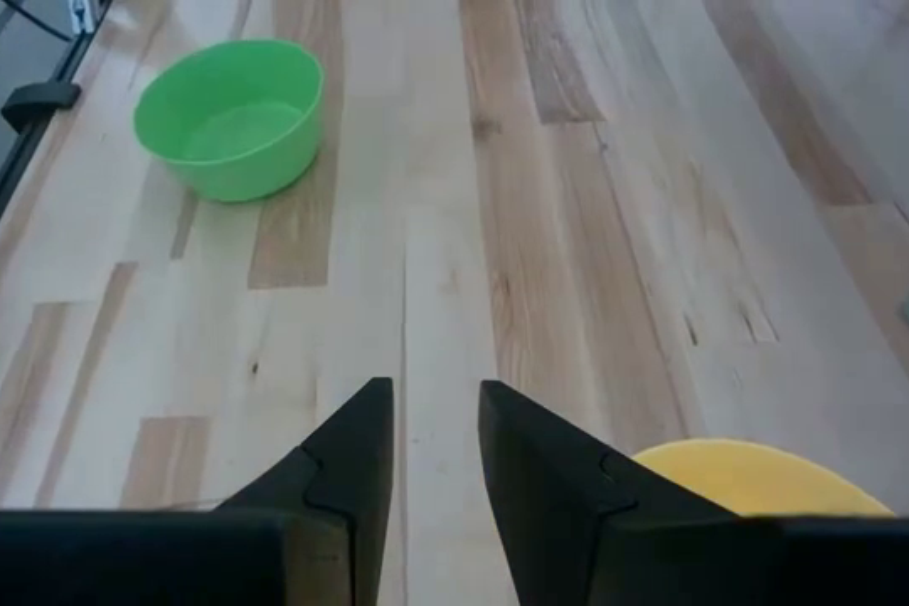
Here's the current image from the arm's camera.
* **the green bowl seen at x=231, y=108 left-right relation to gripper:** Left.
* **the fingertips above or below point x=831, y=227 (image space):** Below.
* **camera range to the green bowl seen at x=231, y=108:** 38.6 centimetres.
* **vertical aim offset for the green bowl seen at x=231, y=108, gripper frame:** Up 5.3 centimetres.
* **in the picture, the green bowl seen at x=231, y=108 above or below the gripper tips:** Above.
